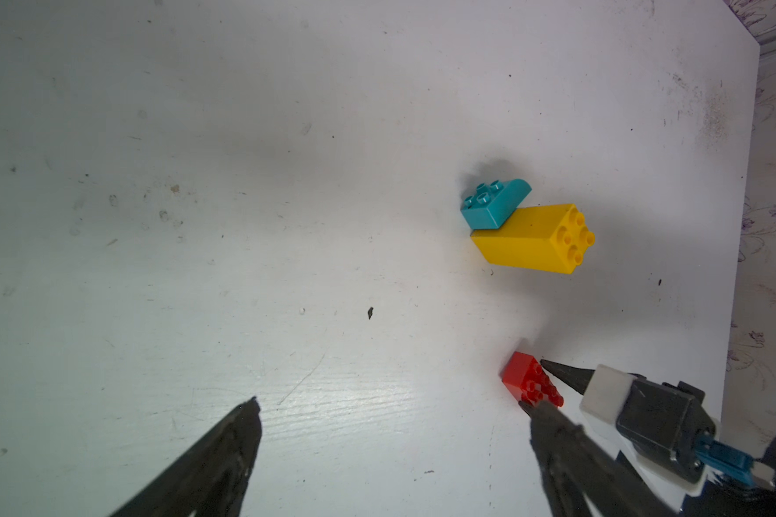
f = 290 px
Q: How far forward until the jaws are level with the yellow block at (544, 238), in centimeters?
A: 11.0
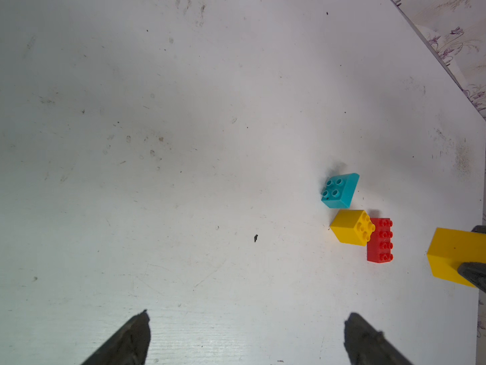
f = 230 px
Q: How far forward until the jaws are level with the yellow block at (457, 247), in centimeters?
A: 8.9
